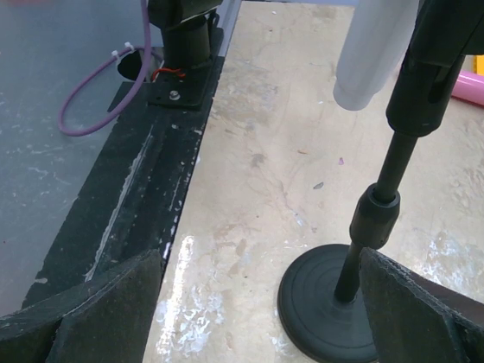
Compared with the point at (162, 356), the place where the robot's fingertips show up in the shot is higher.
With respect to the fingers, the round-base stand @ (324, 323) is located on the right.
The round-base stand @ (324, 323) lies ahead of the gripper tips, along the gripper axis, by 6.0 cm.
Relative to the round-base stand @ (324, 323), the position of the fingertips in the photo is higher.
